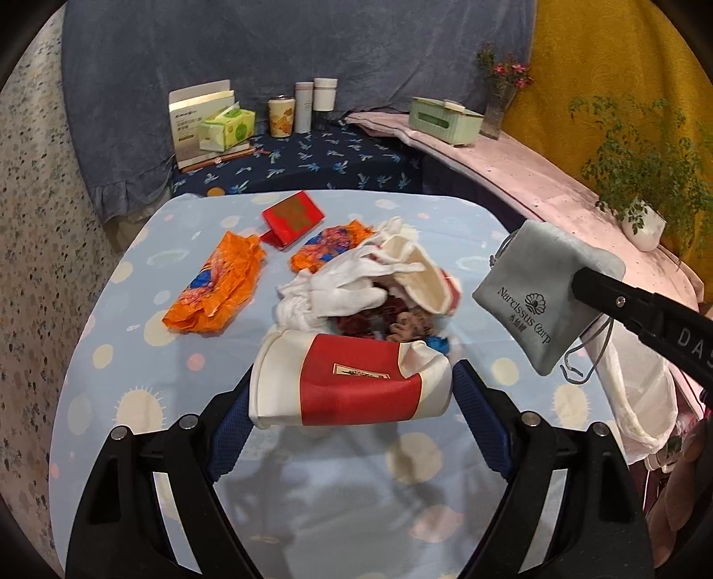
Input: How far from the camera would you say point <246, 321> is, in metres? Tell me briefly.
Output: In this image, the depth of point <246, 321> is roughly 0.262 m.
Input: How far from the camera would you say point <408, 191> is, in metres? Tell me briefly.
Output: In this image, the depth of point <408, 191> is roughly 0.847 m.
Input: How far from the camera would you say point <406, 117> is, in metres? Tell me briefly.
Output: In this image, the depth of point <406, 117> is roughly 0.877 m.
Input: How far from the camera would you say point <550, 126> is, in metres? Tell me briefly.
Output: In this image, the depth of point <550, 126> is roughly 0.798 m.
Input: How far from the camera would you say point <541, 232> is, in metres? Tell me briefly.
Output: In this image, the depth of point <541, 232> is roughly 0.133 m.
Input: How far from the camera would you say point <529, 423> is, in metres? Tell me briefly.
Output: In this image, the depth of point <529, 423> is roughly 0.064 m.
